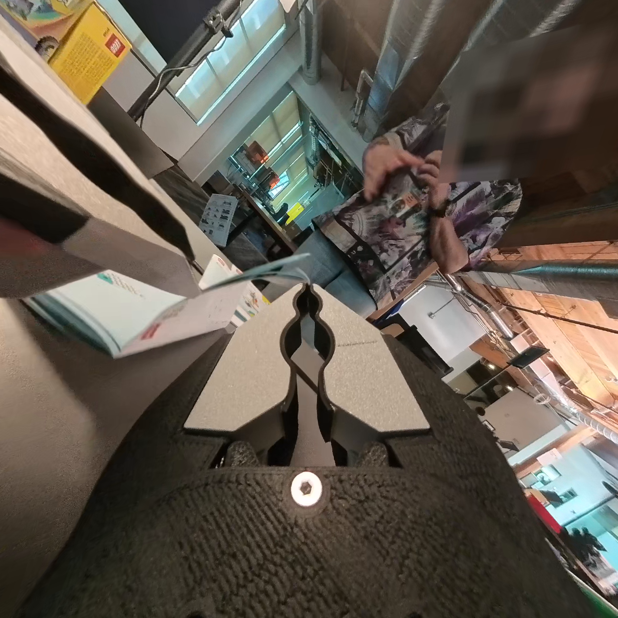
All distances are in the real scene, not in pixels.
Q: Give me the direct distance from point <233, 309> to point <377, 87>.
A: About 4.11 meters
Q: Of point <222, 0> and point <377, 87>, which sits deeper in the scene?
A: Point <377, 87>
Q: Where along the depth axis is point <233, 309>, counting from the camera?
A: About 0.30 meters
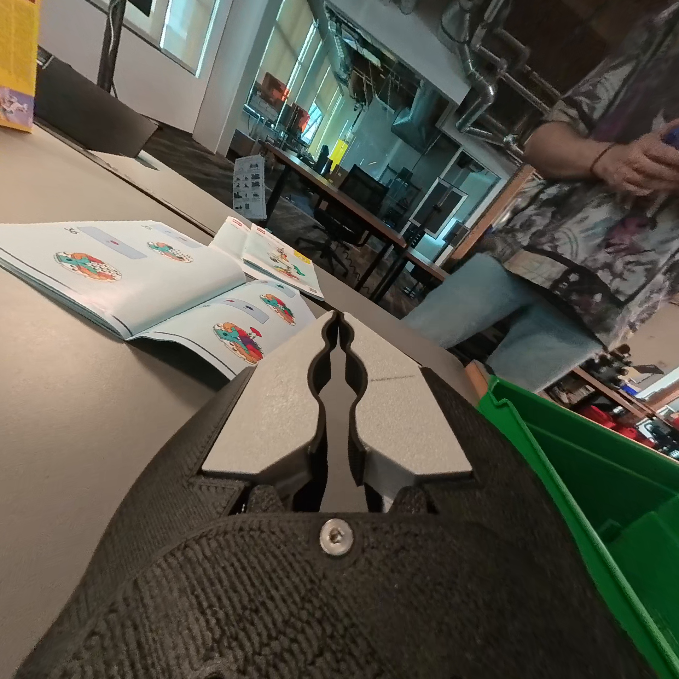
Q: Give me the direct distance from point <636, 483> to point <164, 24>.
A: About 5.27 meters
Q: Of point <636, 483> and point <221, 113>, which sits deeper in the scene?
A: Point <221, 113>
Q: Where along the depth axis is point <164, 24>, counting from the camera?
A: About 3.24 meters
